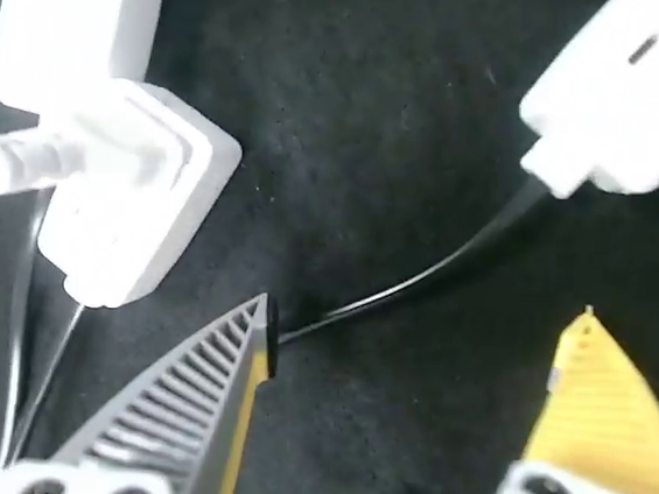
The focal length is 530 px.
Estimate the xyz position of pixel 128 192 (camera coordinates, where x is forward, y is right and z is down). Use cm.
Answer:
(10.5, -4.1, -1.1)

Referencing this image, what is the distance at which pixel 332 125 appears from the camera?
0.12 metres

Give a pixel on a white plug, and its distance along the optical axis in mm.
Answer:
[44, 155], 84 mm

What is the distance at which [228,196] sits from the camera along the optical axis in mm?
130

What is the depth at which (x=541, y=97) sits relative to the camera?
0.10m

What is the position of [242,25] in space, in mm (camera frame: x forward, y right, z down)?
(125, -21, -53)

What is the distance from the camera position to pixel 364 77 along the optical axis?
12.2cm

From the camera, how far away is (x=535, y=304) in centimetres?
12.0

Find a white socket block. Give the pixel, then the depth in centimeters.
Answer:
(126, 225), 11.4 centimeters

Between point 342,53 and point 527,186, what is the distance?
5.1cm

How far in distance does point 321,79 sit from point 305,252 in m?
0.04

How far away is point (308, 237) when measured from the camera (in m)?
0.13

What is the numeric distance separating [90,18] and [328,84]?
53mm

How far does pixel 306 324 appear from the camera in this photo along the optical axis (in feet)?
0.43

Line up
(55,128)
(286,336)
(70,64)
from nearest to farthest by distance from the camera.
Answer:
(55,128), (70,64), (286,336)

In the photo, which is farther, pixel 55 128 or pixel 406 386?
pixel 406 386

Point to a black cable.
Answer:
(454, 260)

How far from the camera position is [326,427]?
0.438 feet

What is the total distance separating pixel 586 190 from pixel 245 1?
8.8 centimetres

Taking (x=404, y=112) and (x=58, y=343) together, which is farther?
(x=58, y=343)
